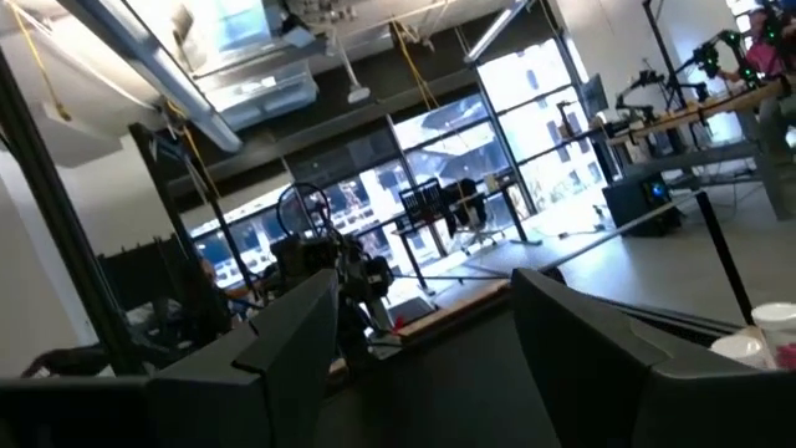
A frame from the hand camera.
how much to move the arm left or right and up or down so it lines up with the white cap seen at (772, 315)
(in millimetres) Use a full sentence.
To center the white cap seen at (772, 315) on the tool axis, the gripper moves 242 mm to the right and 97 mm down.

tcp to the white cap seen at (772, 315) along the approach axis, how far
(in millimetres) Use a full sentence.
Along the tool axis, the white cap seen at (772, 315) sits beyond the tool tip by 135 mm.

